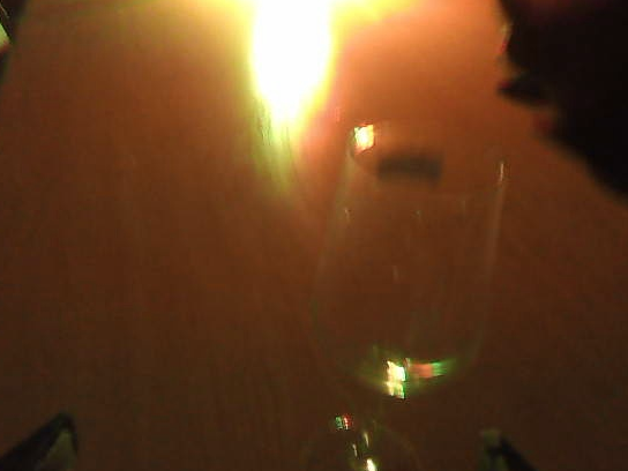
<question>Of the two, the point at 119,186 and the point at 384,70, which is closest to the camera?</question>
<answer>the point at 119,186</answer>
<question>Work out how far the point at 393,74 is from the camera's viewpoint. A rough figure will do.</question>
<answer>87 centimeters</answer>
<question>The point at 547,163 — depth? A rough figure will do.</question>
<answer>65 centimeters</answer>
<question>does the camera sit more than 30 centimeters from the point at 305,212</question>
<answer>yes</answer>
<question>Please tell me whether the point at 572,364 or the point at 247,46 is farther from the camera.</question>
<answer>the point at 247,46</answer>
